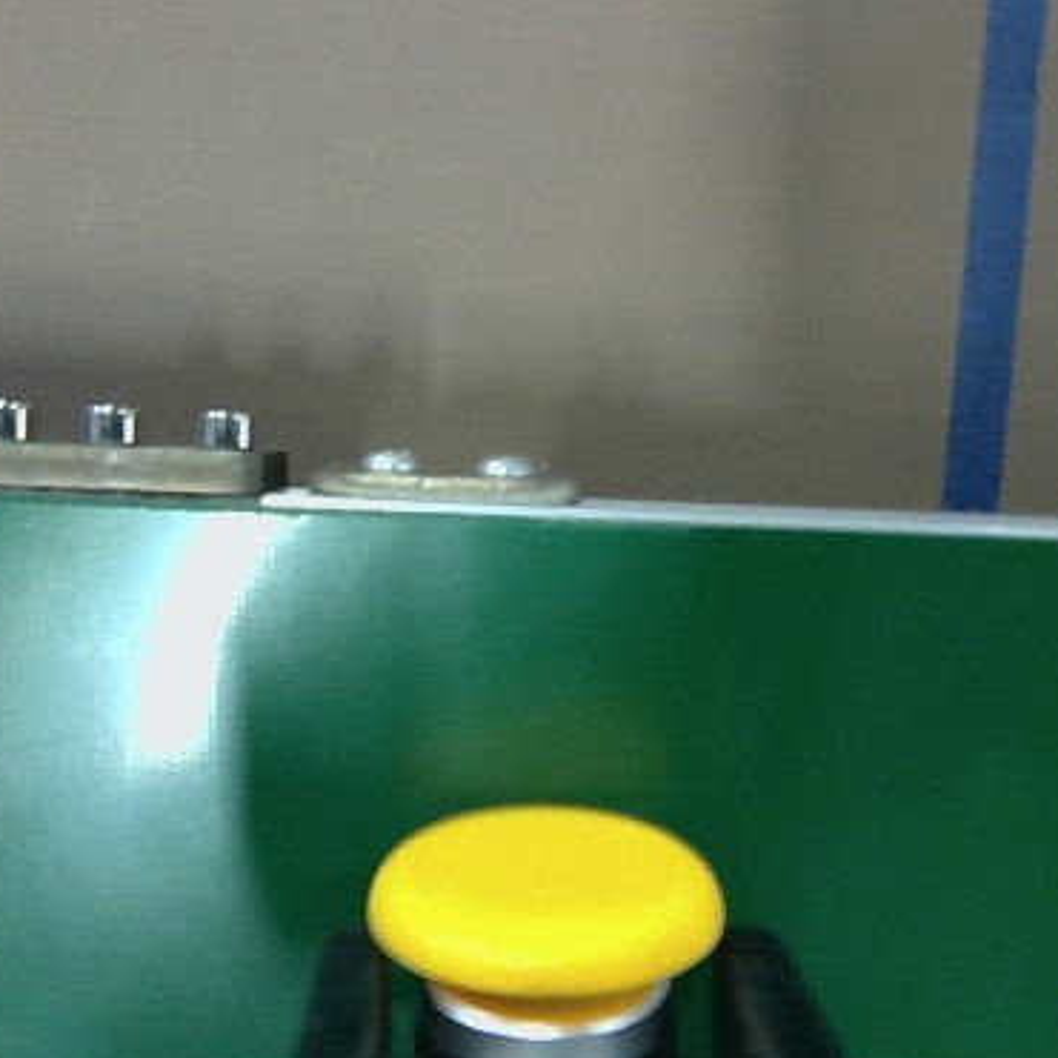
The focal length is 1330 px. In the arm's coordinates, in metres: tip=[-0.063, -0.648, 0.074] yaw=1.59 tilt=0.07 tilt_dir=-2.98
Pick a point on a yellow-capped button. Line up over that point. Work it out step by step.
Yellow-capped button: at (544, 887)
Spot straight below the gripper: (570, 1004)
Offset right in the picture ≈ -0.004 m
Offset up in the picture ≈ 0.018 m
Picture right, in the arm's axes = (cos(yaw), sin(yaw)) = (cos(1.59), sin(1.59)) = (-0.019, 1.000)
Picture up, in the arm's axes = (-sin(yaw), cos(yaw)) = (-1.000, -0.019)
Move = offset right × picture right + offset up × picture up = -0.004 × (-0.019, 1.000) + 0.018 × (-1.000, -0.019) = (-0.018, -0.004) m
Goal = tip + move = (-0.063, -0.648) + (-0.018, -0.004) = (-0.081, -0.652) m
Length of the move = √((-0.018)² + (-0.004)²) = 0.018 m
Lined up to begin with (within 0.02 m)? 0.018 < 0.02, so yes
